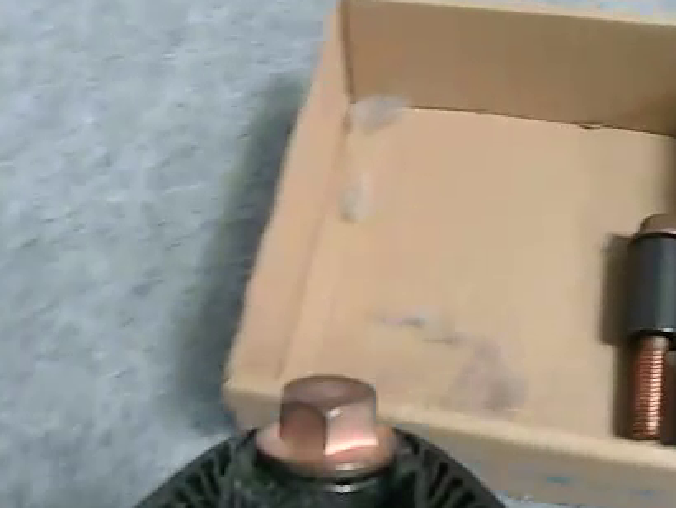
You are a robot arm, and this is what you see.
A string stretched from the spot at [398, 309] to the spot at [675, 216] would measure 0.099 meters.
Between the spot at [198, 317] and the spot at [234, 112], the one lying at greater depth is the spot at [234, 112].
Measured in 3D, the distance from the spot at [198, 317] to the spot at [511, 79] is 0.146 meters.
The scene depth at the spot at [675, 216] is 0.249 meters.
